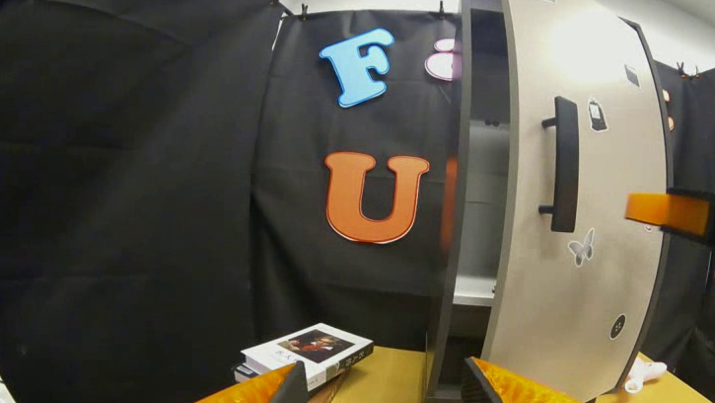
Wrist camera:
Depth-wise, of point x=164, y=389 and point x=266, y=173, the nearer is point x=164, y=389.
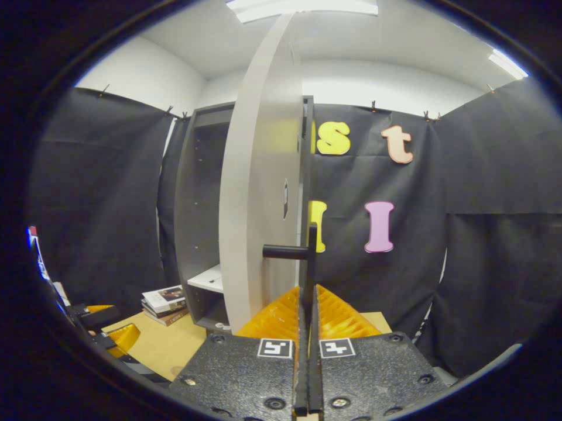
Depth-wise, of point x=448, y=279 and point x=156, y=183, the nearer is point x=448, y=279.
